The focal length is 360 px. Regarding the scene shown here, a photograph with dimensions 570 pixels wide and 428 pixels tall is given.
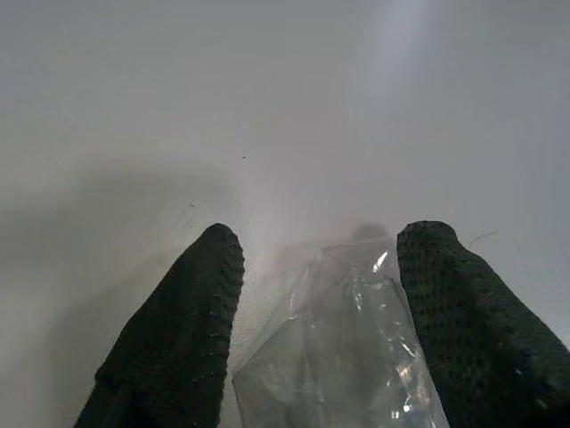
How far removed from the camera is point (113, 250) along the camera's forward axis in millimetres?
105

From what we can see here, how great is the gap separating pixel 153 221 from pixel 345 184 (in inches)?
2.56

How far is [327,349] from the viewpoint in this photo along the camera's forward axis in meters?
0.098

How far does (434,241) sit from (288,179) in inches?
2.31

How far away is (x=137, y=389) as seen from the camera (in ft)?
0.179

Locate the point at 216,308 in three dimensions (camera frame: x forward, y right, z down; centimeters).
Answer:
(6.9, -1.4, 1.8)

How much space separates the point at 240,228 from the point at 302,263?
0.022 meters

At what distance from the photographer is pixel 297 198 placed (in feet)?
0.408

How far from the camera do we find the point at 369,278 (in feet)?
0.358

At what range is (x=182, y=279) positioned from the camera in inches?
2.83

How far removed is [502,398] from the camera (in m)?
0.055

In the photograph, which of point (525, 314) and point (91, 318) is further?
point (91, 318)

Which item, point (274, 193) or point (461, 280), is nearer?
point (461, 280)

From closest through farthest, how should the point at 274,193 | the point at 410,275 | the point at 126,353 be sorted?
the point at 126,353
the point at 410,275
the point at 274,193

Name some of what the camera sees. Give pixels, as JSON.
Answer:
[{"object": "clear plastic wrapper", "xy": [343, 358]}]

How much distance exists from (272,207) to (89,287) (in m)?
0.058

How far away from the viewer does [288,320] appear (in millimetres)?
105

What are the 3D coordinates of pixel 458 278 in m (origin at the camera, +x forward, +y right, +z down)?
(0.070, 0.032, 0.013)
